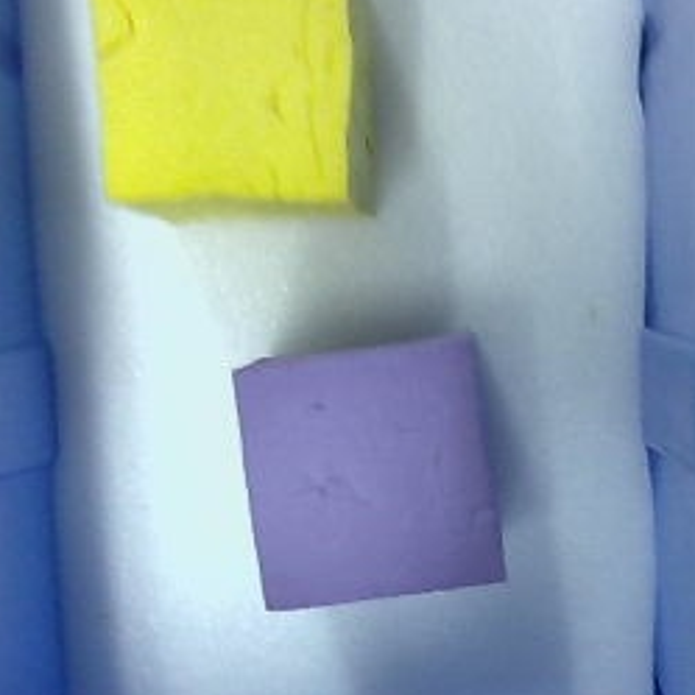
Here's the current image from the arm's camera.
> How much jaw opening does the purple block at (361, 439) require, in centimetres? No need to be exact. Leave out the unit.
6
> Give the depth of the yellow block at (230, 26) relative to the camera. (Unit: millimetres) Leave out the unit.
298
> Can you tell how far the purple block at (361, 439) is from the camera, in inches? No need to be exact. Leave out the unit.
12
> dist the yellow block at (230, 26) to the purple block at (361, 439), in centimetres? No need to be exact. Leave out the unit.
10
